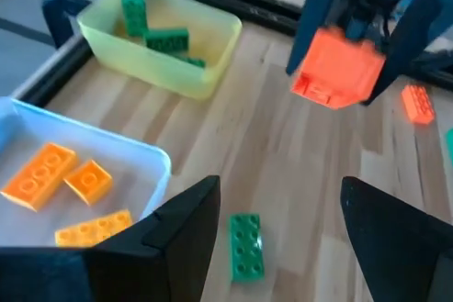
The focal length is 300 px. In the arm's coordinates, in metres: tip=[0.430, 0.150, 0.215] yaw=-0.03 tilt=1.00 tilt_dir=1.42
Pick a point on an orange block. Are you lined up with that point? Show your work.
Orange block: at (29, 188)
Going straight down, the gripper lands at: (227, 295)
Error right in the image ≈ -0.201 m
Error up in the image ≈ 0.082 m
Image right, in the arm's axes = (cos(yaw), sin(yaw)) = (cos(-0.03), sin(-0.03)) = (1.000, -0.030)
Image up, in the arm's axes = (-sin(yaw), cos(yaw)) = (0.030, 1.000)
Move = error right × image right + error up × image up = -0.201 × (1.000, -0.030) + 0.082 × (0.030, 1.000) = (-0.199, 0.088) m
New position = tip + move = (0.430, 0.150) + (-0.199, 0.088) = (0.231, 0.238) m
Distance to move = √((-0.199)² + 0.088²) = 0.218 m
Lined up (within 0.02 m)? 0.218 ≥ 0.02, so no
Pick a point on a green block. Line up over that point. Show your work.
Green block: at (248, 271)
Going straight down, the gripper lands at: (227, 295)
Error right in the image ≈ 0.017 m
Error up in the image ≈ 0.020 m
Image right, in the arm's axes = (cos(yaw), sin(yaw)) = (cos(-0.03), sin(-0.03)) = (1.000, -0.030)
Image up, in the arm's axes = (-sin(yaw), cos(yaw)) = (0.030, 1.000)
Move = error right × image right + error up × image up = 0.017 × (1.000, -0.030) + 0.020 × (0.030, 1.000) = (0.018, 0.019) m
New position = tip + move = (0.430, 0.150) + (0.018, 0.019) = (0.448, 0.169) m
Distance to move = √(0.018² + 0.019²) = 0.026 m
Lined up already (within 0.02 m)? 0.026 ≥ 0.02, so no
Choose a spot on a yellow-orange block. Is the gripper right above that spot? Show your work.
Yellow-orange block: at (88, 181)
Going straight down, the gripper lands at: (227, 295)
Error right in the image ≈ -0.151 m
Error up in the image ≈ 0.097 m
Image right, in the arm's axes = (cos(yaw), sin(yaw)) = (cos(-0.03), sin(-0.03)) = (1.000, -0.030)
Image up, in the arm's axes = (-sin(yaw), cos(yaw)) = (0.030, 1.000)
Move = error right × image right + error up × image up = -0.151 × (1.000, -0.030) + 0.097 × (0.030, 1.000) = (-0.148, 0.102) m
New position = tip + move = (0.430, 0.150) + (-0.148, 0.102) = (0.282, 0.252) m
Distance to move = √((-0.148)² + 0.102²) = 0.180 m
Lined up (within 0.02 m)? 0.180 ≥ 0.02, so no
